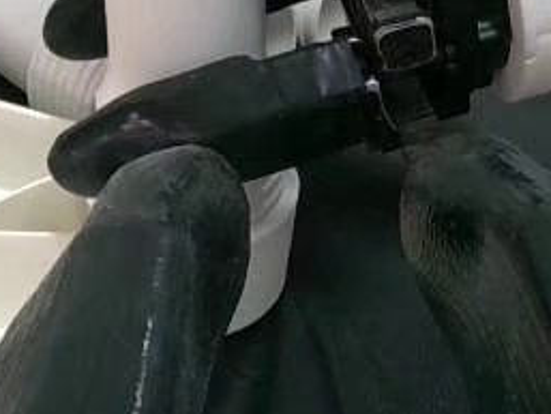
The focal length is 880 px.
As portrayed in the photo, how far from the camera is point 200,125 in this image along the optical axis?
0.179 metres

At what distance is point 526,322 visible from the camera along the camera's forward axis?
7.0cm

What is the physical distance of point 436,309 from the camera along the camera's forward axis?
3.89 inches

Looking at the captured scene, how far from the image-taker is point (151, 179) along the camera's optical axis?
8.8 cm

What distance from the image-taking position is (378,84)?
180 millimetres

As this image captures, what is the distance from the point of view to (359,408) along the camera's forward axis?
20.1 centimetres

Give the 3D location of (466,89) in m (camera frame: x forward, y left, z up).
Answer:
(0.192, -0.042, 0.026)

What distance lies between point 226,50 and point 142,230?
0.116 m

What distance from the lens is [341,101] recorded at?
179 millimetres

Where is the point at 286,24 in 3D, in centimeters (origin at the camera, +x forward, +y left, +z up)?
(21.1, -0.3, 4.5)

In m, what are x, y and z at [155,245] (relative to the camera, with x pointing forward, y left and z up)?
(0.074, 0.010, -0.003)

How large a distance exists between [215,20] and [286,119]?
0.085ft

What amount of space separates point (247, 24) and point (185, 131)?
0.028 m

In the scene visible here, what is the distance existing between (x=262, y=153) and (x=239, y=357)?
0.177ft

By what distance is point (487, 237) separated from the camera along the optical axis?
0.079m

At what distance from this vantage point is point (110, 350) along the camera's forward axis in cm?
6.3

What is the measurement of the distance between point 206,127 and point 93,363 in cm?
12.0
